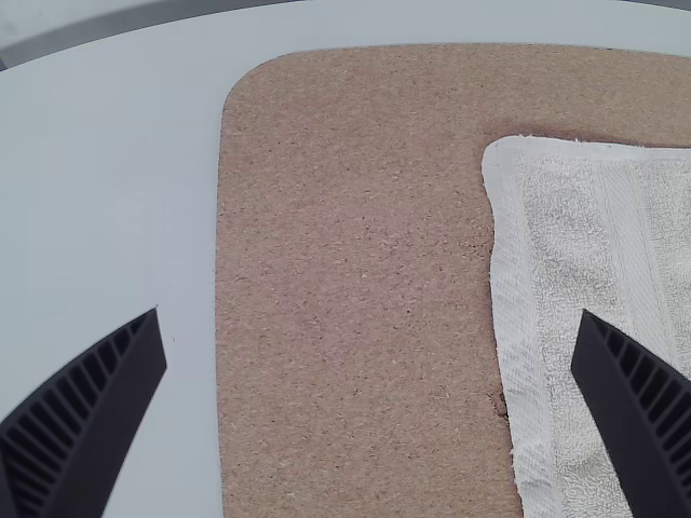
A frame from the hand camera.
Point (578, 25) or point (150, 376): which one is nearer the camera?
Point (150, 376).
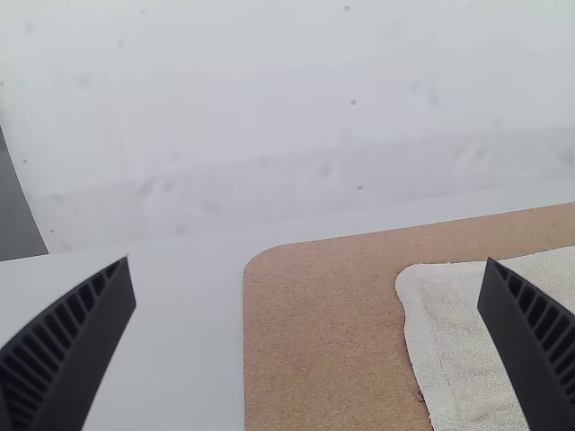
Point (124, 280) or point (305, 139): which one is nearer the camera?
Point (124, 280).
